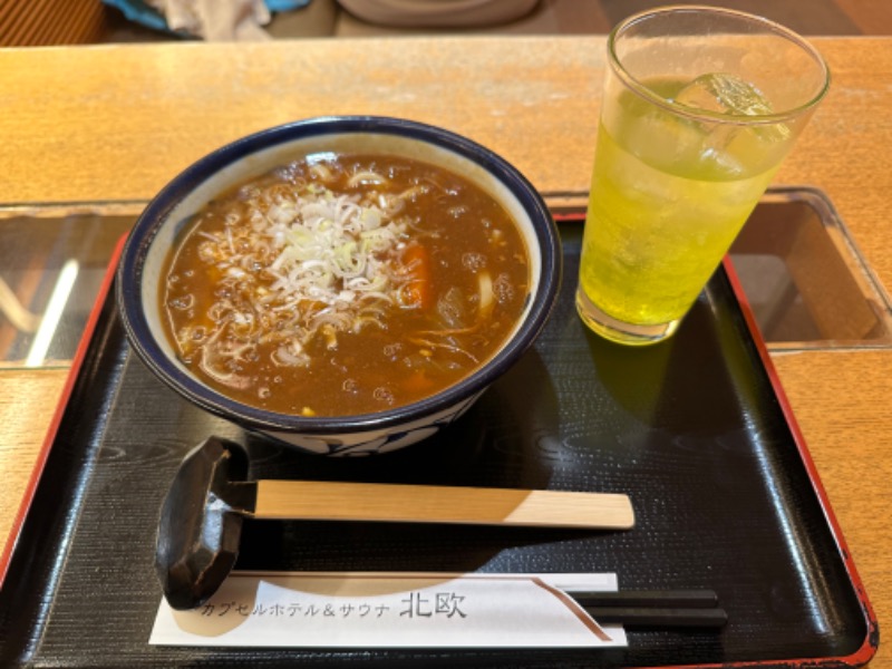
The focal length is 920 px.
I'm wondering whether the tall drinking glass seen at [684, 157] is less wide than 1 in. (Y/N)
N
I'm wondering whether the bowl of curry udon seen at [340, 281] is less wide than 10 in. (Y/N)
Y
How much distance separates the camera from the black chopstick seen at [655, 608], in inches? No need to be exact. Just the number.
14
